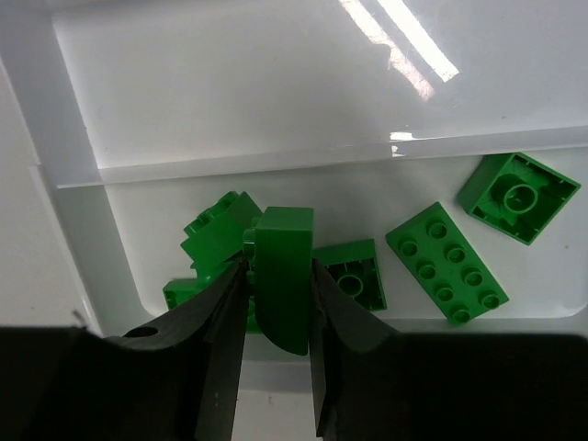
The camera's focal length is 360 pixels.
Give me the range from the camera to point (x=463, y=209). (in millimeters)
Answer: ~162 millimeters.
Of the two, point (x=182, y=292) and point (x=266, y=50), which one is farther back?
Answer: Point (x=182, y=292).
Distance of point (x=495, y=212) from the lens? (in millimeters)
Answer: ~161 millimeters.
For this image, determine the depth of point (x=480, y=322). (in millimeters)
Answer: ~197 millimeters.
